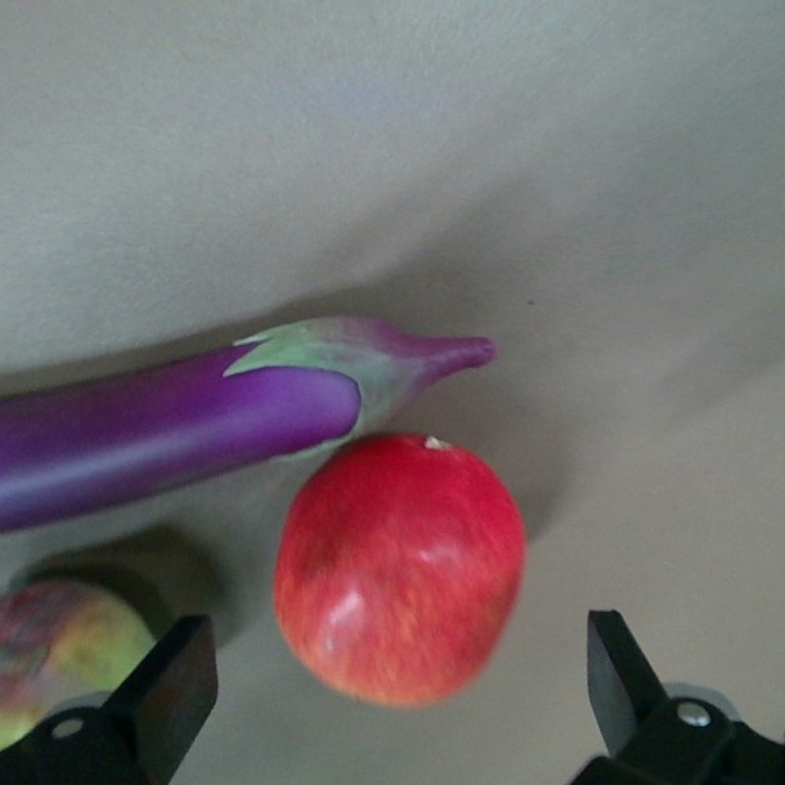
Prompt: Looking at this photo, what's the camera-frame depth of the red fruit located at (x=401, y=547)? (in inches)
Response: about 6.6 inches

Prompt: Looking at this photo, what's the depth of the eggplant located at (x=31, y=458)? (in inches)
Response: about 6.4 inches

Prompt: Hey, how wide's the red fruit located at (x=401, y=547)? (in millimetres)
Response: about 70 millimetres

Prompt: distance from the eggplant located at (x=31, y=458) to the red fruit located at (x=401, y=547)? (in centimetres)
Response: about 9.9 centimetres

